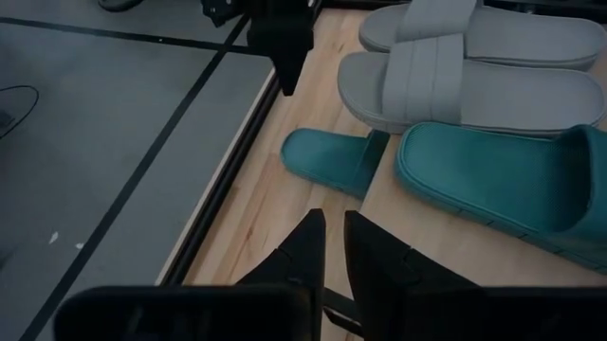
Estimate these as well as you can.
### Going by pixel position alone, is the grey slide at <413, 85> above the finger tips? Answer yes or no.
Yes.

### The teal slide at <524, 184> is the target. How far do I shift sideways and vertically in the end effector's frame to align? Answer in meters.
In the gripper's own frame, pointing the fingers straight at the teal slide at <524, 184> calls for a shift of 0.176 meters to the right and 0.042 meters down.

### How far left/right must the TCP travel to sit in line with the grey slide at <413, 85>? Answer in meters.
The side-to-side move that centers the gripper on the grey slide at <413, 85> is 0.095 meters to the right.

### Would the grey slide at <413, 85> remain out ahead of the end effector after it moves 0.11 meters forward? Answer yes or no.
yes

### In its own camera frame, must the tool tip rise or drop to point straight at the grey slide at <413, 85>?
In my own camera frame, to point at the grey slide at <413, 85> I have to go up.

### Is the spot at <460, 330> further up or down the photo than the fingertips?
The spot at <460, 330> is further down in the photo.

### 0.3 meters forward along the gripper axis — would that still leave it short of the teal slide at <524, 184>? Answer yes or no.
no

